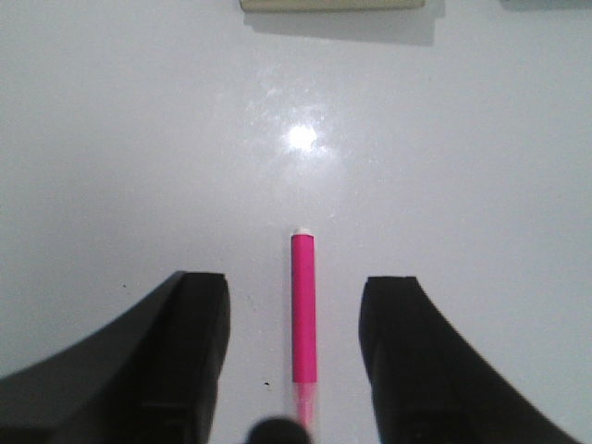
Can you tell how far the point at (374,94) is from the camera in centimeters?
About 35.4 cm
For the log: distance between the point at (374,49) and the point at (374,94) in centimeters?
About 4.2 cm
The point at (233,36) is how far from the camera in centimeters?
About 38.3 cm
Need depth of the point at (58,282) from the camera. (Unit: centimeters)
About 32.3 cm
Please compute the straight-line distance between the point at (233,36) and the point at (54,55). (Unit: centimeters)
About 15.5 cm
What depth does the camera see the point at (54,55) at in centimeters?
About 39.0 cm
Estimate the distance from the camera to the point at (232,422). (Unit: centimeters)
About 28.5 cm
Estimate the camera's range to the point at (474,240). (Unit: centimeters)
About 31.1 cm
